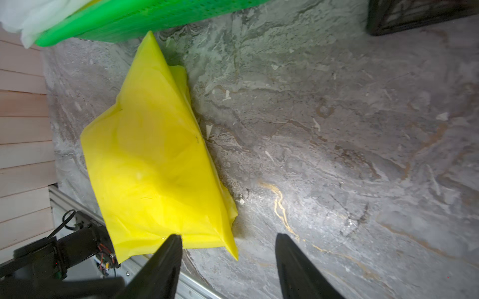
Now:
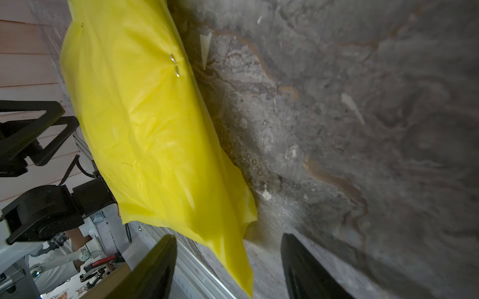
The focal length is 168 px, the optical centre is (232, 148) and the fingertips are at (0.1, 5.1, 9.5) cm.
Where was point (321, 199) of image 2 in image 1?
[265, 196]
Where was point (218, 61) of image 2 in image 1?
[215, 136]
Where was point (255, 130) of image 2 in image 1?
[234, 167]
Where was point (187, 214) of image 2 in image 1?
[201, 214]
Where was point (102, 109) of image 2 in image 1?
[129, 162]
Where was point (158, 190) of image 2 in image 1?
[176, 208]
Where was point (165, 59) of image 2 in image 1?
[191, 136]
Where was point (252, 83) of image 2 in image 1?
[232, 146]
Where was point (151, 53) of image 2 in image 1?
[185, 133]
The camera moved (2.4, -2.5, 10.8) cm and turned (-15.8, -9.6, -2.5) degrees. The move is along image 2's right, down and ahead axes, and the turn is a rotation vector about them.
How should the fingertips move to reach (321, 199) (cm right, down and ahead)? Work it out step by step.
In image 1: (265, 196)
Lens distortion: small
Without the rotation = (265, 196) rotated by (15.8, 9.6, 2.5) degrees = (292, 151)
Parallax in y = 151 − 199 = -48 px
Pixels from centre = 151 − 148 = 3 px
Depth = (focal length × move down − pixels from centre × move ahead) ÷ parallax = (168 × (-2.5) − 3 × 10.8) ÷ (-48) = (-420 − 32.4) ÷ (-48) = -452.4 ÷ (-48) = 9.4 cm
Right of the camera ≈ 5.0 cm
Down from the camera ≈ 2.7 cm
Offset = (right, down, depth) − fingertips = (5.0, 2.7, 9.4) − (0.1, 5.1, 9.5) = (4.9, -2.4, -0.1) cm
If I closed now, would that point be between the fingertips? no
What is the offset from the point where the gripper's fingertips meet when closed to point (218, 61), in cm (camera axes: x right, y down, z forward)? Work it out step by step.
In image 1: (215, 136)
Lens distortion: small
Without the rotation = (215, 136) rotated by (15.8, 9.6, 2.5) degrees = (245, 87)
Parallax in x = 245 − 218 = 27 px
Pixels from centre = 245 − 232 = 13 px
Depth = (focal length × move right − pixels from centre × move ahead) ÷ parallax = (168 × 2.4 − 13 × 10.8) ÷ 27 = (403.2 − 140.4) ÷ 27 = 262.8 ÷ 27 = 9.7 cm
Right of the camera ≈ -0.8 cm
Down from the camera ≈ -4.7 cm
Offset = (right, down, depth) − fingertips = (-0.8, -4.7, 9.7) − (0.1, 5.1, 9.5) = (-0.9, -9.8, 0.2) cm
If I closed now, would that point be between the fingertips? no
